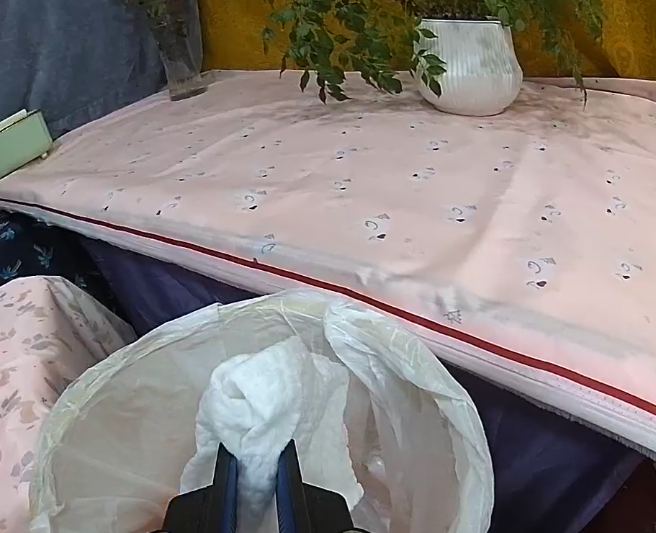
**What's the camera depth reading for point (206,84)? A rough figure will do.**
around 1107 mm

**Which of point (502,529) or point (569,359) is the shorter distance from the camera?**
point (569,359)

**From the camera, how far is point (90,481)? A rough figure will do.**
around 233 mm

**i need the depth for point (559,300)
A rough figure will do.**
around 248 mm

